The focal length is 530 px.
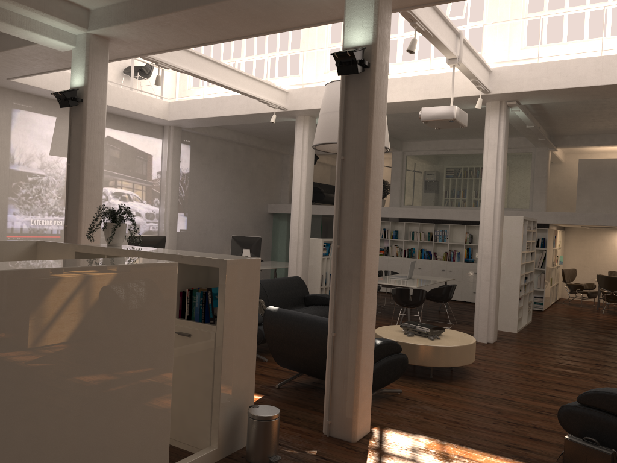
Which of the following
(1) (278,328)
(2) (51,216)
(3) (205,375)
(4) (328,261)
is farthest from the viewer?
(4) (328,261)

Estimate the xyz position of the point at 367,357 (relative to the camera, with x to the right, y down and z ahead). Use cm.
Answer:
(64, 136, 579)

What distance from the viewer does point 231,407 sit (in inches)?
205

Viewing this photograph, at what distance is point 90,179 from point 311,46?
7.66 meters

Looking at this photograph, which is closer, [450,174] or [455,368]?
[455,368]

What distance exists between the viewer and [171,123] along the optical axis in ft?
51.2

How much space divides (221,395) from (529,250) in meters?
10.7

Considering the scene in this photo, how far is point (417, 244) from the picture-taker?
18.4 m

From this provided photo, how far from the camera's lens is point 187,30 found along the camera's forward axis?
7.75m

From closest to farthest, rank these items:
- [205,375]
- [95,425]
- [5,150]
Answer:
[95,425] < [205,375] < [5,150]

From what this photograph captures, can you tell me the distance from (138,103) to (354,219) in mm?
10310

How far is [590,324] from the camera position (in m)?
14.2

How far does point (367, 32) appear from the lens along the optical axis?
18.4ft

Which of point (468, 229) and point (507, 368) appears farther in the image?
point (468, 229)

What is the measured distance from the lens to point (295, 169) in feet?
44.5

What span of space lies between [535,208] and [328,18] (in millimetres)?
11885

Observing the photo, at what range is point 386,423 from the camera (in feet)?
20.5

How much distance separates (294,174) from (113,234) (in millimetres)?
7989

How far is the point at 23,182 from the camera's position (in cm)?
1252

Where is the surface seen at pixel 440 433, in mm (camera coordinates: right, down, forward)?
(1491, 2278, 6022)

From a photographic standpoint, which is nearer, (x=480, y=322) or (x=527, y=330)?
(x=480, y=322)

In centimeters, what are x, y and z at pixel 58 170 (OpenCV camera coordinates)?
(-620, -152, 1327)

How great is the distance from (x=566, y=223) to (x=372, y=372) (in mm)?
11658
